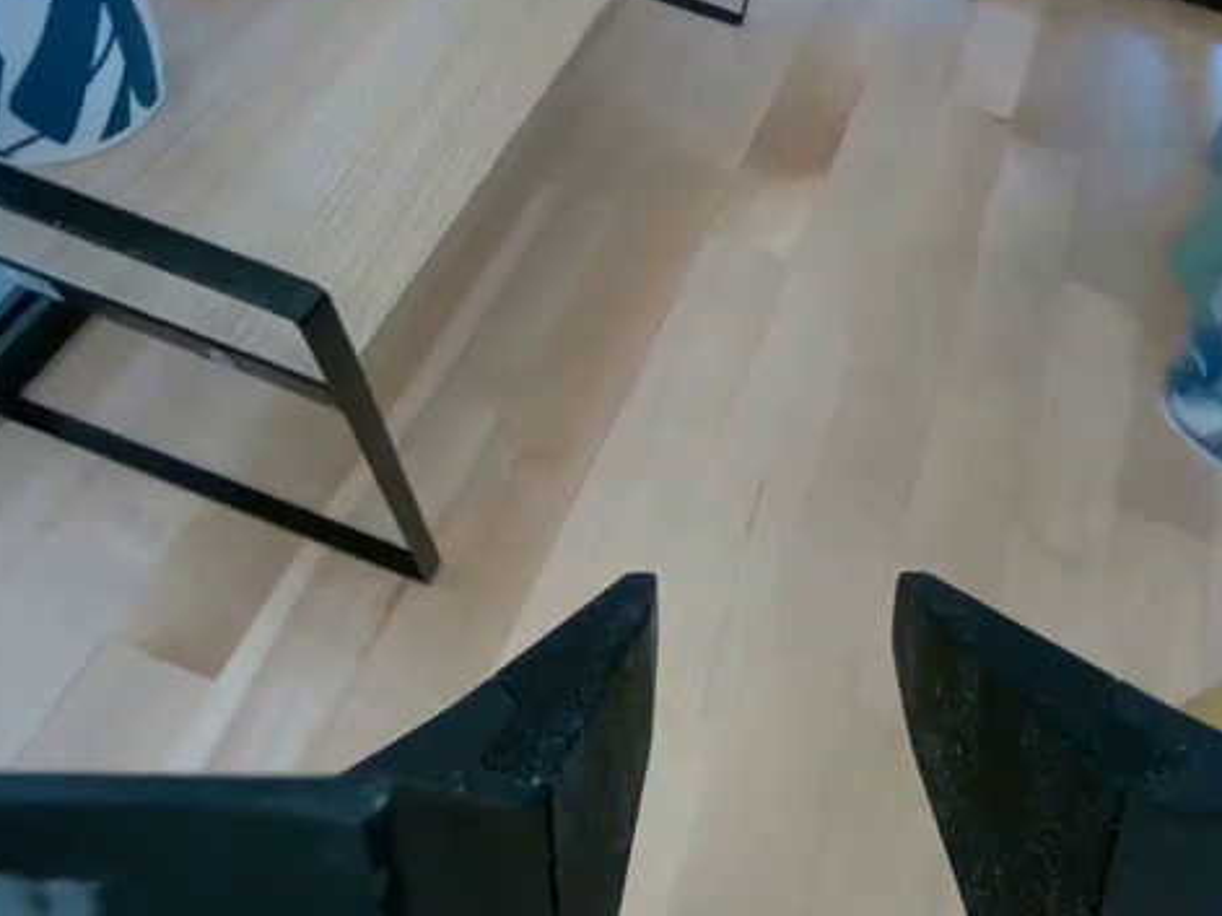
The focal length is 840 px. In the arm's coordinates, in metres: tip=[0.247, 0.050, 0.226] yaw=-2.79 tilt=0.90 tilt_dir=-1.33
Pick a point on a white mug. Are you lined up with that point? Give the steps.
White mug: at (22, 60)
Spot straight below the gripper: (639, 837)
Gap right in the picture ≈ -0.173 m
Gap up in the picture ≈ 0.152 m
Picture right, in the arm's axes = (cos(yaw), sin(yaw)) = (cos(-2.79), sin(-2.79)) = (-0.939, -0.344)
Picture up, in the arm's axes = (-sin(yaw), cos(yaw)) = (0.344, -0.939)
Move = gap right × picture right + gap up × picture up = -0.173 × (-0.939, -0.344) + 0.152 × (0.344, -0.939) = (0.215, -0.083) m
New position = tip + move = (0.247, 0.050) + (0.215, -0.083) = (0.462, -0.033) m
Length of the move = √(0.215² + (-0.083)²) = 0.230 m
Lined up (within 0.02 m)? 0.230 ≥ 0.02, so no
